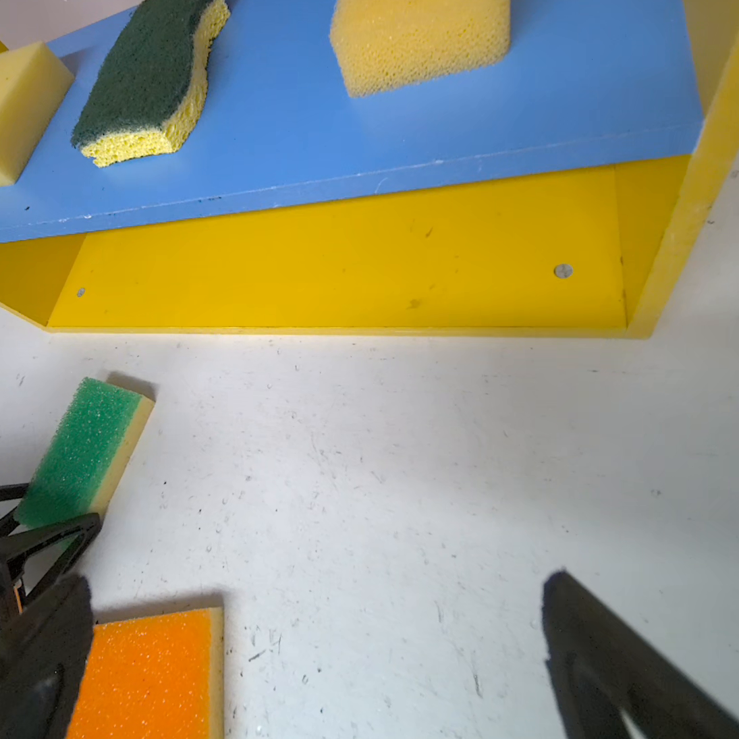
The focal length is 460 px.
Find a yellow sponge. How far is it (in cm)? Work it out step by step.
Pixel: (420, 17)
Edge pixels: (333, 16), (509, 16)
Size in pixels = 509 − 333 = 176 px
Real size ≈ 6.9 cm
Distance from the camera = focal length × real size ÷ size in pixels = 460 × 6.9 ÷ 176 = 18.0 cm
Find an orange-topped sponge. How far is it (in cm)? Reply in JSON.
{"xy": [150, 700], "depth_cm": 25.6}
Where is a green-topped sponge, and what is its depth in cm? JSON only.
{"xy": [83, 464], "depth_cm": 35.1}
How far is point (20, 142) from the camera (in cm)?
31.2
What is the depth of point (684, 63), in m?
0.15
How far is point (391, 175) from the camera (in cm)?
18.4
